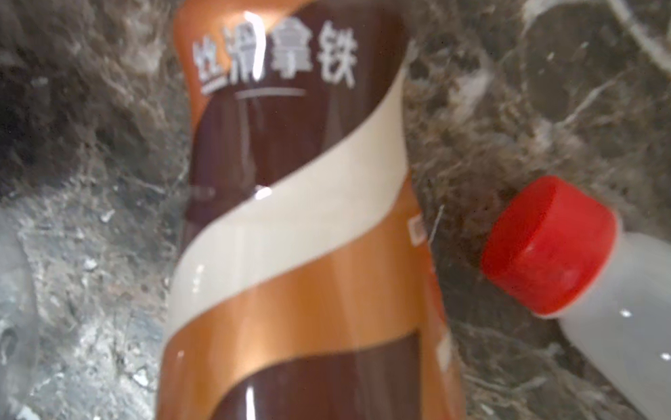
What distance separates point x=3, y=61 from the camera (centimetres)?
11.6
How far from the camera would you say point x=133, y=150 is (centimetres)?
12.1
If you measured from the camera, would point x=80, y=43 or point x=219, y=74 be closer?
point x=219, y=74
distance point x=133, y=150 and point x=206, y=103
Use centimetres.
6.9
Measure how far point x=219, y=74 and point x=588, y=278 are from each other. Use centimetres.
9.2
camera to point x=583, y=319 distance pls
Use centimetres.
11.1
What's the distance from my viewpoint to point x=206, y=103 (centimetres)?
6.3
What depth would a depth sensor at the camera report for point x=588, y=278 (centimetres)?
10.6
